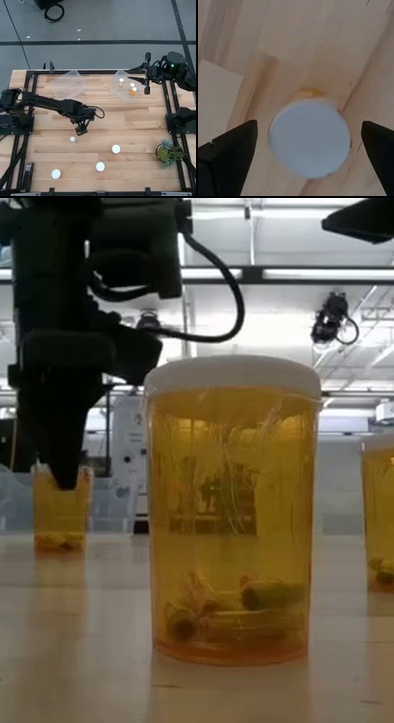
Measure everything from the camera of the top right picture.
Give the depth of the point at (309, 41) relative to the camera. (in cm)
14.8
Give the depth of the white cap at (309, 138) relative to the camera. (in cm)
9.4
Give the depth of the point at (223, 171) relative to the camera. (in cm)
6.8
